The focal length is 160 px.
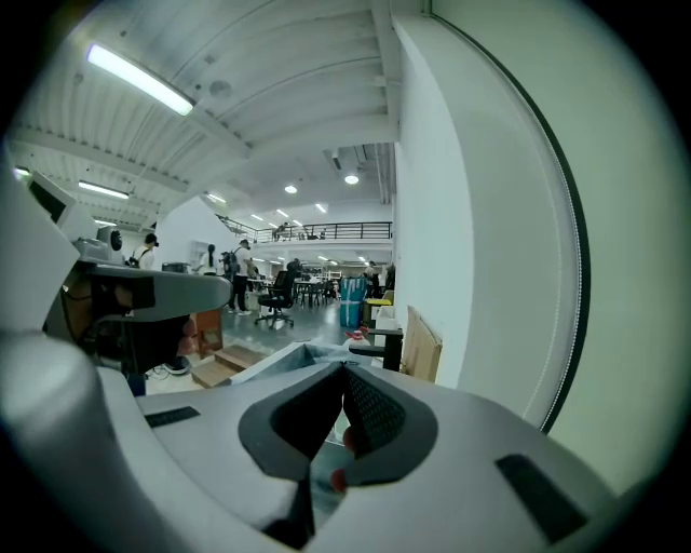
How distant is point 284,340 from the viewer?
7.282ft

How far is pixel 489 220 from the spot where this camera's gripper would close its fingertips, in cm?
25.2

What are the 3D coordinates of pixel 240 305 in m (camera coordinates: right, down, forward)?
(-2.270, 0.585, 3.075)

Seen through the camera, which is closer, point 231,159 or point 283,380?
point 283,380

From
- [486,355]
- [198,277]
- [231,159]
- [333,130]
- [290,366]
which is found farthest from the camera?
[231,159]

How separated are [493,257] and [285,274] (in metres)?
3.136

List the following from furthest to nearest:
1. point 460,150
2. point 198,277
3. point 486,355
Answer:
point 460,150 > point 486,355 > point 198,277

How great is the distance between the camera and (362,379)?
3.32 inches

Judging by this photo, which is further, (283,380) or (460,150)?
(460,150)

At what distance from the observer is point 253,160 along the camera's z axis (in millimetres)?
1847

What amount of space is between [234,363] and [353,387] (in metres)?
2.008

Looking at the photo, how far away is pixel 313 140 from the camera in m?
1.592

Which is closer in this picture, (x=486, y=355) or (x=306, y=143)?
(x=486, y=355)

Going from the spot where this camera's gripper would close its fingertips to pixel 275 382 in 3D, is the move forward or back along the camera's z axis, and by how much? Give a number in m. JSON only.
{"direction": "back", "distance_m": 0.034}

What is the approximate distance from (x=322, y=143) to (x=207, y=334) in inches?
112.92

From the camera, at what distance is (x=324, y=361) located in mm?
734

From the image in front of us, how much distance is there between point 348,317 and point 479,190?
2.896 metres

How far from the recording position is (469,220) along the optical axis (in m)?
0.211

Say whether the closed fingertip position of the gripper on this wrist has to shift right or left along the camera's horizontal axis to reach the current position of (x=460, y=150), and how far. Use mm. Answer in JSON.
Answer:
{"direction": "right", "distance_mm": 204}

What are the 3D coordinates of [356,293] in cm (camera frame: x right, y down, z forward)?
(19.3, 28.5, 295.3)

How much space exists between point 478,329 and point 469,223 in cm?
16.2

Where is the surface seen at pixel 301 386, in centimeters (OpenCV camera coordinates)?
(-2.3, 5.5, 7.2)

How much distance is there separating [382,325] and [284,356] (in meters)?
1.043

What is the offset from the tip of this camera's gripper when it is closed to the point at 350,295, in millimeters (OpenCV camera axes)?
(81, 272, 2848)

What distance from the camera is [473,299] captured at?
0.645 feet

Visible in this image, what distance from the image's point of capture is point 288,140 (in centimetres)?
164.7

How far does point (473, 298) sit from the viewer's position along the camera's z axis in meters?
0.197
